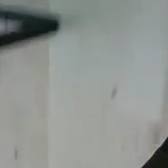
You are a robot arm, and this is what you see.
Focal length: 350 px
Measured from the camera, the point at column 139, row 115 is 255mm away.
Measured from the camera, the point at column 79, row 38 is 258mm away.
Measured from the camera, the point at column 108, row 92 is 262mm away.
